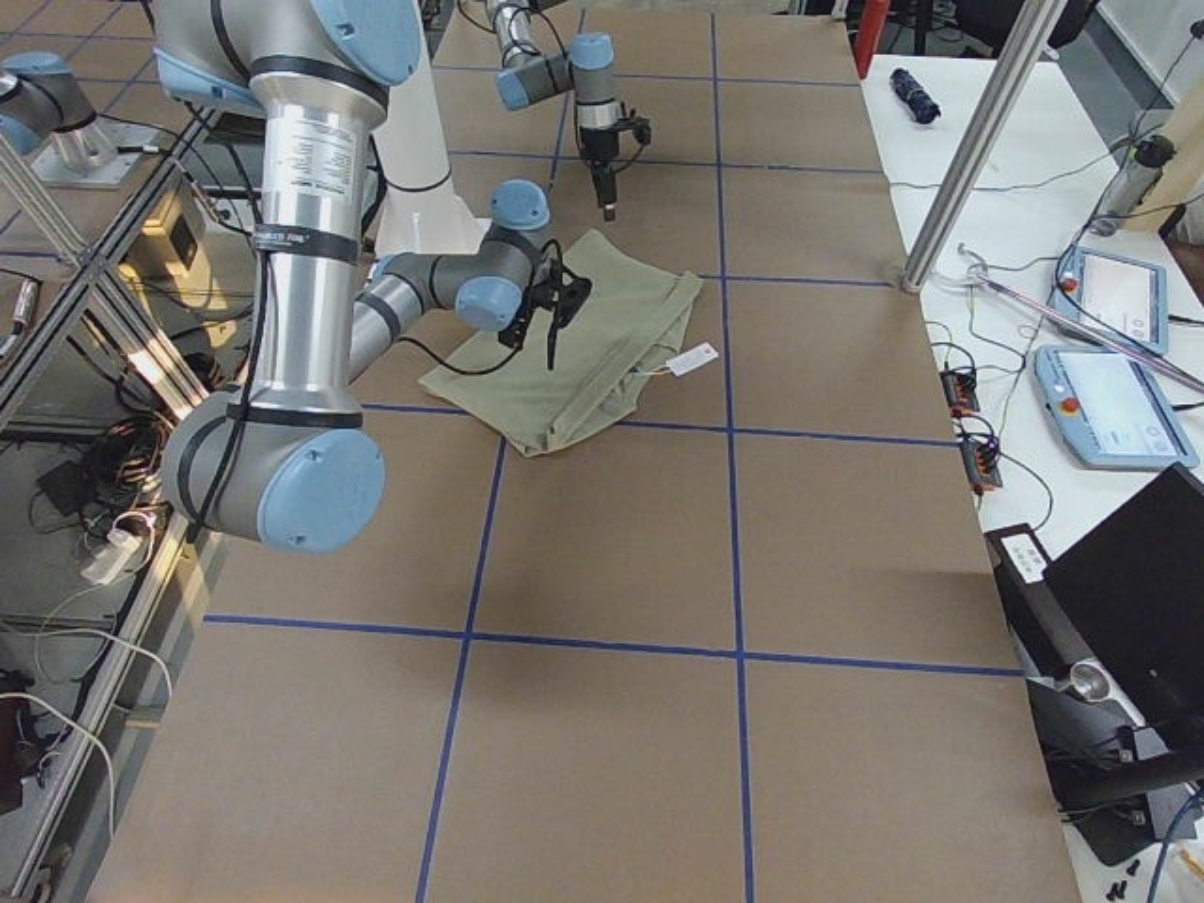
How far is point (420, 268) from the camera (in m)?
0.919
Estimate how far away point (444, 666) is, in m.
0.995
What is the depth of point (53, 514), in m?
1.954
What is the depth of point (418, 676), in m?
0.986
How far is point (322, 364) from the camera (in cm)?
61.7
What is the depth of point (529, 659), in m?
0.999
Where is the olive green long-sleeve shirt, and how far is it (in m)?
(633, 324), 1.363 m
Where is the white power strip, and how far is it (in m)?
(100, 567), 1.832 m
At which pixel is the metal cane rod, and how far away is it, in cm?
(1075, 320), 148.2 cm
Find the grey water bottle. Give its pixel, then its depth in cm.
(1152, 153), 156.5 cm
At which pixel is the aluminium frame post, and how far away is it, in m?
(1035, 29), 1.012 m
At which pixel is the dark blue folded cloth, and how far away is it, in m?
(907, 89), 2.027 m
